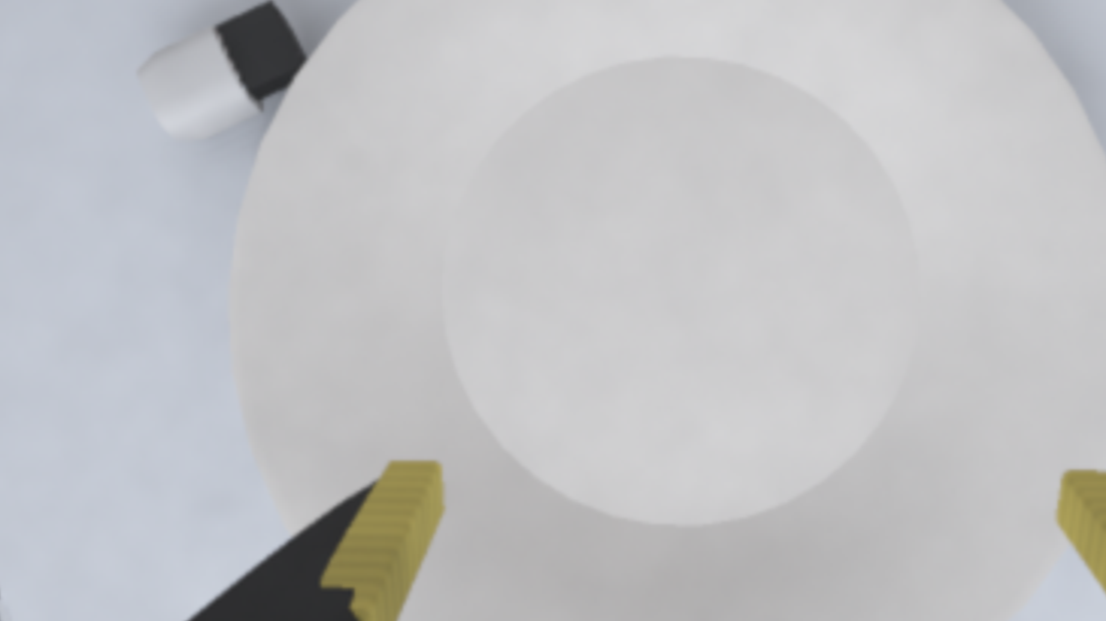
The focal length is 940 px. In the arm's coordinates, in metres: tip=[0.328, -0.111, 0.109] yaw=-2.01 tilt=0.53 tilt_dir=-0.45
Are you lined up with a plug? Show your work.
Plug: pixel (222, 74)
Spot straight below the gripper: (708, 484)
Gap right in the image ~ -0.122 m
Gap up in the image ~ 0.097 m
Image right, in the arm's axes = (cos(yaw), sin(yaw)) = (cos(-2.01), sin(-2.01)) = (-0.425, -0.905)
Image up, in the arm's axes = (-sin(yaw), cos(yaw)) = (0.905, -0.425)
Move = gap right * image right + gap up * image up = -0.122 * (-0.425, -0.905) + 0.097 * (0.905, -0.425) = (0.140, 0.069) m
Goal = tip + move = (0.328, -0.111) + (0.140, 0.069) = (0.468, -0.042) m
Length of the move = sqrt(0.140**2 + 0.069**2) = 0.156 m
Lined up (within 0.02 m)? 0.156 >= 0.02, so no
